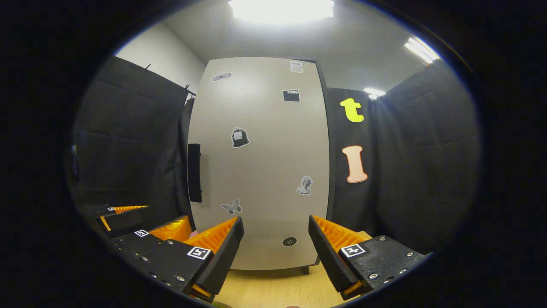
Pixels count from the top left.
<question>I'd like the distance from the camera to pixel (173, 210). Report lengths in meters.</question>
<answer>Roughly 0.589m from the viewpoint.</answer>
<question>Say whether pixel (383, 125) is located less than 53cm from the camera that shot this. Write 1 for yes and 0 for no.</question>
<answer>0</answer>
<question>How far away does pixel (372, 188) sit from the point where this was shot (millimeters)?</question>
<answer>It's about 790mm away.</answer>
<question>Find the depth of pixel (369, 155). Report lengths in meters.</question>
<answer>About 0.860m.</answer>
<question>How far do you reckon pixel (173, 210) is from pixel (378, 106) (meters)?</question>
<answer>They're about 1.846m apart.</answer>
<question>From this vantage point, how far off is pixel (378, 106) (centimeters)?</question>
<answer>The camera is 91.3cm from pixel (378, 106).</answer>
